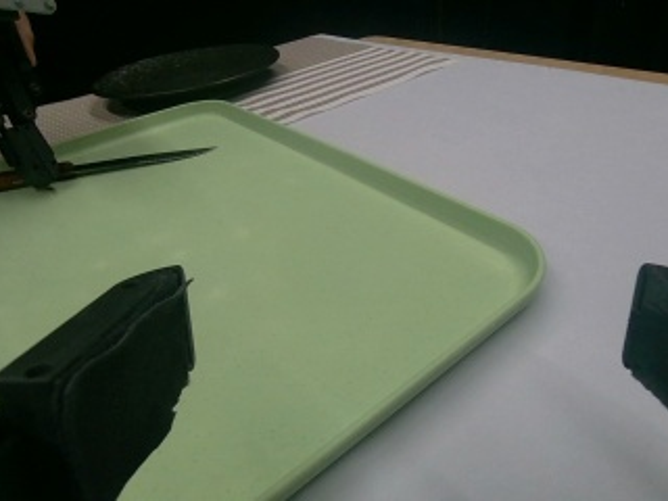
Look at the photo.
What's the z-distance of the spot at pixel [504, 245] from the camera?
Approx. 0.205 m.
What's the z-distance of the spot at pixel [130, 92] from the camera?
Approx. 0.505 m.
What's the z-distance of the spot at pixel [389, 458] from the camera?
Approx. 0.142 m.
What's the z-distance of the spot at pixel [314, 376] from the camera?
Approx. 0.167 m.
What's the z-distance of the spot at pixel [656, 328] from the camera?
Approx. 0.078 m.
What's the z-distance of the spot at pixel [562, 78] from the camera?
Approx. 0.412 m.
